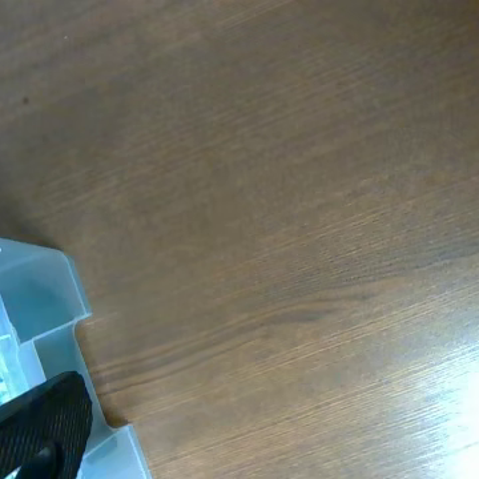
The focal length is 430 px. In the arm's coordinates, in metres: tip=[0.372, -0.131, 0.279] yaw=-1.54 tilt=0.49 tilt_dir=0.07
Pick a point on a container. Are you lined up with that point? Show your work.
Container: at (21, 278)
Where the gripper would land: (303, 299)
Offset right in the image ≈ -0.193 m
Offset up in the image ≈ 0.020 m
Image right, in the arm's axes = (cos(yaw), sin(yaw)) = (cos(-1.54), sin(-1.54)) = (0.031, -1.000)
Image up, in the arm's axes = (-sin(yaw), cos(yaw)) = (1.000, 0.031)
Move = offset right × image right + offset up × image up = -0.193 × (0.031, -1.000) + 0.020 × (1.000, 0.031) = (0.014, 0.194) m
New position = tip + move = (0.372, -0.131) + (0.014, 0.194) = (0.386, 0.063) m
Distance to move = √(0.014² + 0.194²) = 0.195 m
Lined up (within 0.02 m)? 0.195 ≥ 0.02, so no
